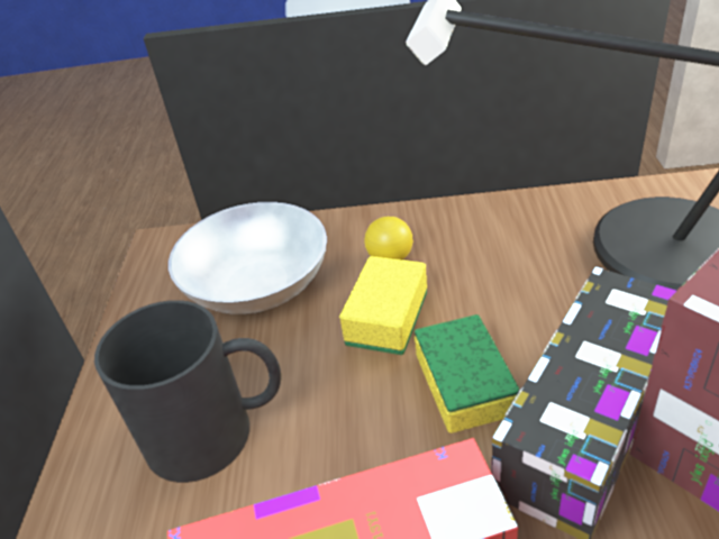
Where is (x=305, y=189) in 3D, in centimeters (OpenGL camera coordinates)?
(-8.9, 13.1, -109.6)

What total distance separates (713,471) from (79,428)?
49.5 cm

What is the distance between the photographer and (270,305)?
62.9cm

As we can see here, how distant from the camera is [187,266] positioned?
2.263ft

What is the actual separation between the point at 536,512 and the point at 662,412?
11.0 centimetres

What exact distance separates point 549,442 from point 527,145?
70.8 centimetres

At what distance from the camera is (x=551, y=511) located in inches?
17.87

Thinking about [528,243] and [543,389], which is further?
[528,243]

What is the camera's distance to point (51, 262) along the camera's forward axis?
2180 millimetres

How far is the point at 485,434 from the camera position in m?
0.53

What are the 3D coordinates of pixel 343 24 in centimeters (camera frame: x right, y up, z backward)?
(-2.2, 33.8, -92.5)

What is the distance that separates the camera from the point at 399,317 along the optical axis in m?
0.58

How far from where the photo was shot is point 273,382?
527 millimetres

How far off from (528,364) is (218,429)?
0.27m

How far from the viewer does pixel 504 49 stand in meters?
0.95

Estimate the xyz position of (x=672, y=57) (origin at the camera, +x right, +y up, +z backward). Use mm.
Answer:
(255, 173, -544)

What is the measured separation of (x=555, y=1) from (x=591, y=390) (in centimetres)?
64.6

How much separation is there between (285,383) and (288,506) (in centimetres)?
18.1

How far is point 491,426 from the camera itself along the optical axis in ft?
1.75
